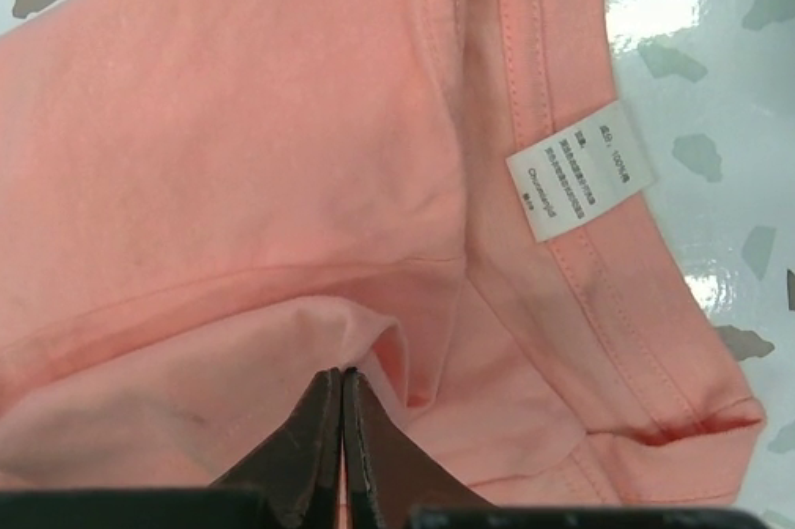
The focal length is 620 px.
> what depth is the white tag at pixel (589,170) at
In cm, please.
16.6 centimeters
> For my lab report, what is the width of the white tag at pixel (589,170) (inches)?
1.3 inches
